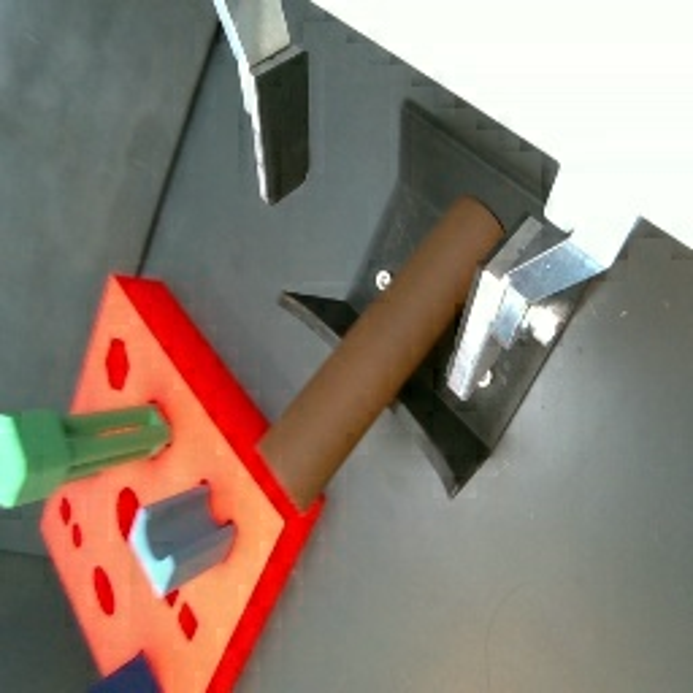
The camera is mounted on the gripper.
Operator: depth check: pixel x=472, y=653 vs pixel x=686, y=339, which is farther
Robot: Pixel x=472, y=653.
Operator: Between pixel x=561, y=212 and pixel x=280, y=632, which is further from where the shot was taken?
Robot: Pixel x=280, y=632.
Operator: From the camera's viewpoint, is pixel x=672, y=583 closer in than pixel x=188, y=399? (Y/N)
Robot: Y.
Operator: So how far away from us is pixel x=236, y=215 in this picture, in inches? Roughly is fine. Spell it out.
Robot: Fourteen inches.
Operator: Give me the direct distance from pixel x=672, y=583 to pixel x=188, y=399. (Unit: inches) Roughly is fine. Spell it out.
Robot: Twelve inches.
